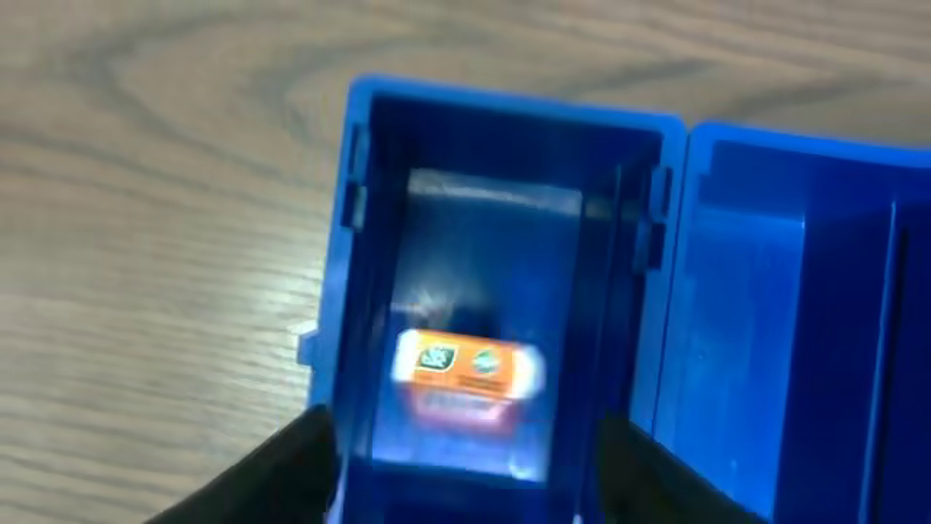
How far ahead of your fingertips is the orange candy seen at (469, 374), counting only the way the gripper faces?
Approximately 7.2 cm.
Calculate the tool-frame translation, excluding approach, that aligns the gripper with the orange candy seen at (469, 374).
0.2 cm right, 4.3 cm down.
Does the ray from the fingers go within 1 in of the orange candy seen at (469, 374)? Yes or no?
no
